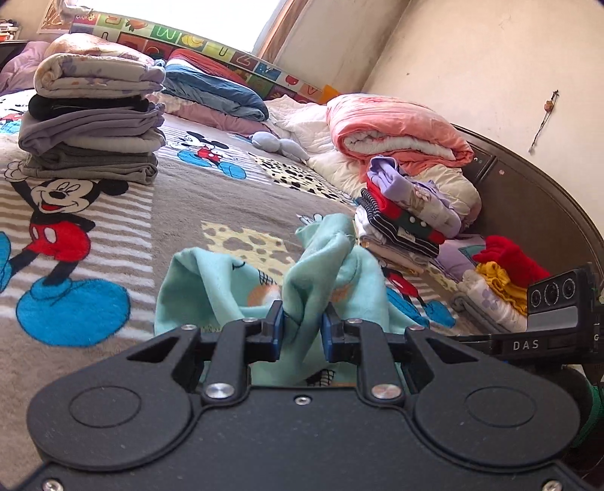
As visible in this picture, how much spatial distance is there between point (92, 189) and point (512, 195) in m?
1.36

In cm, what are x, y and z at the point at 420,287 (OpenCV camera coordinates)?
(26.2, 10.0, 59.1)

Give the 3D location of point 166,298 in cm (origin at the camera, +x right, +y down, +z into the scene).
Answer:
(-10.1, 4.1, 18.7)

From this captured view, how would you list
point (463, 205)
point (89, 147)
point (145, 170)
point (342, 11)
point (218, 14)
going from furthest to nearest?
point (342, 11) → point (218, 14) → point (463, 205) → point (145, 170) → point (89, 147)

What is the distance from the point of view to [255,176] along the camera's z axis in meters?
0.71

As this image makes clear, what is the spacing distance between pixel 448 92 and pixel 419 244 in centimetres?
125.1

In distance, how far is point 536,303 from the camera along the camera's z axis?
20.1cm

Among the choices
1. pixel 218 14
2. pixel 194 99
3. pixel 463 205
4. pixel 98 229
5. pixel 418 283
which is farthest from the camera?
pixel 218 14

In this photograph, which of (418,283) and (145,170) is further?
(418,283)

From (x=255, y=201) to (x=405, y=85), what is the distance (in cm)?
156.3

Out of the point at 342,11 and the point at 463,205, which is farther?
the point at 342,11

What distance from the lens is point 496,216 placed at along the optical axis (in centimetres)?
99.3

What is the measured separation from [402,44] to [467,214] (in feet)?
4.77

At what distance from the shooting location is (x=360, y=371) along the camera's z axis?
0.226ft

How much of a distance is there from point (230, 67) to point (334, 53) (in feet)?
2.40

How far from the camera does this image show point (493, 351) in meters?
0.14

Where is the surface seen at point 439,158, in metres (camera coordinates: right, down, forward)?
(0.534, -0.331, 0.981)

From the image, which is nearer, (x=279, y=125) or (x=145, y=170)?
(x=145, y=170)

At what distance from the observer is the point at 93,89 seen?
297 mm

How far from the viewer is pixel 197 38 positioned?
1.17 m

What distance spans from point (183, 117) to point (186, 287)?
106.4cm

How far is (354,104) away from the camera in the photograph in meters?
1.05

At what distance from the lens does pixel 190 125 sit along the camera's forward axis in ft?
3.11
